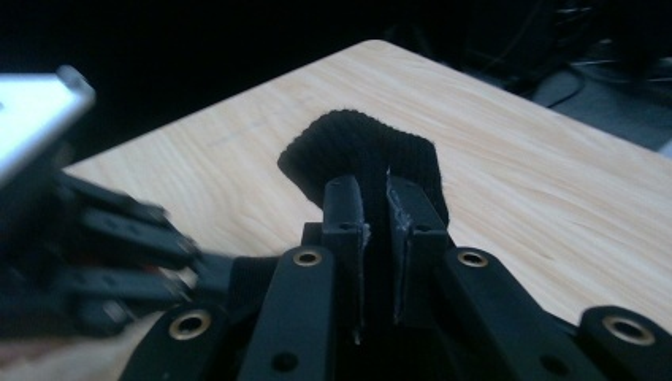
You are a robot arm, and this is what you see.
<question>Camera-wise, the spot at [373, 100] or the spot at [65, 294], which is closer?</question>
<answer>spot at [65, 294]</answer>
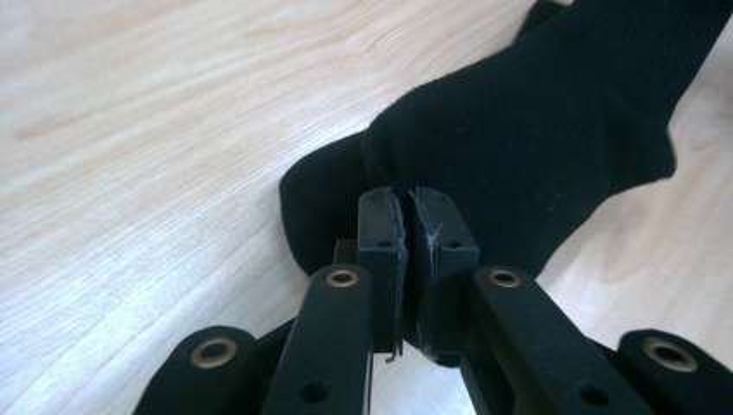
<question>Camera-wise, the spot at [246, 82] or the spot at [711, 137], which is closer?</question>
<answer>spot at [246, 82]</answer>
